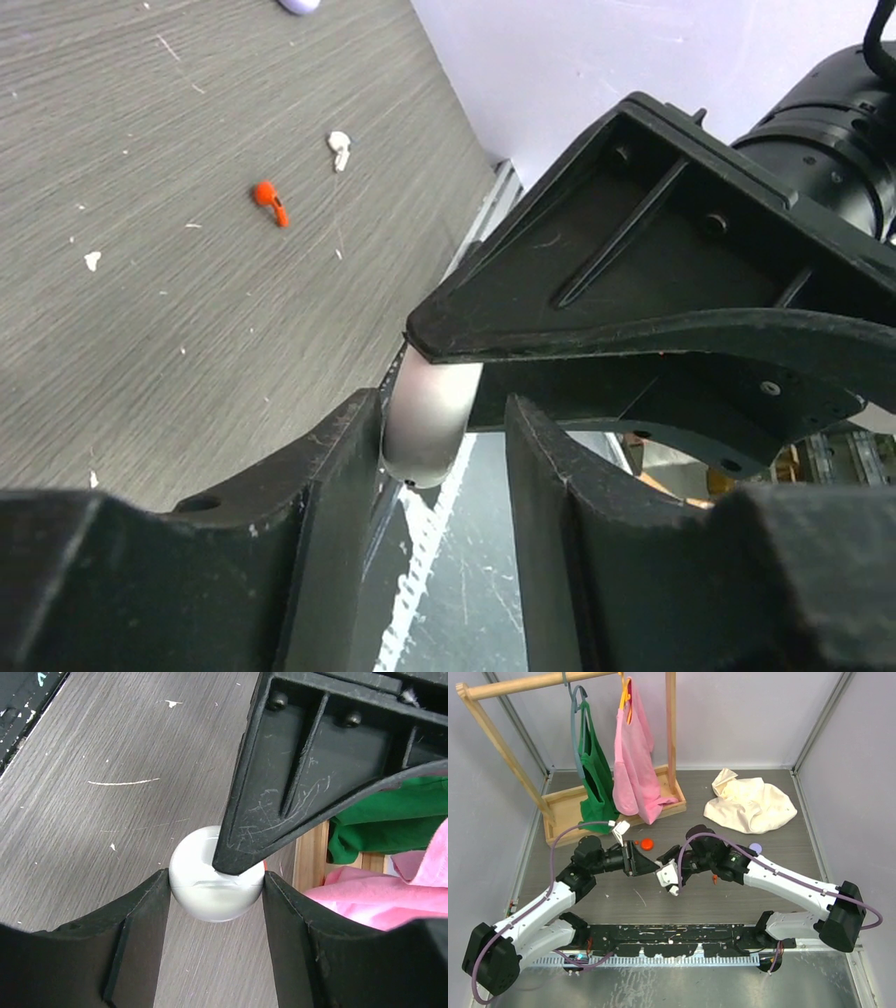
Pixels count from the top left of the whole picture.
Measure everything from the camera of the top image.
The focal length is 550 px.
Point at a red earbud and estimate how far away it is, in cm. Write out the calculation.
Position in the image: (269, 199)
Endpoints: (259, 184), (280, 226)
Span in the image = √((280 − 259)² + (226 − 184)²) = 47 px
Physical span ≈ 3.0 cm
Depth = focal length × physical span ÷ span in the image = 550 × 3.0 ÷ 47 = 35.1 cm
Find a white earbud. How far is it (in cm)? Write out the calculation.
Position in the image: (338, 145)
Endpoints: (339, 132), (339, 171)
Span in the image = 171 − 132 = 39 px
Physical span ≈ 3.3 cm
Depth = focal length × physical span ÷ span in the image = 550 × 3.3 ÷ 39 = 46.5 cm
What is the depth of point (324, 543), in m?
0.080
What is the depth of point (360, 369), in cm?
41.9
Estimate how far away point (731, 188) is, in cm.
12.8
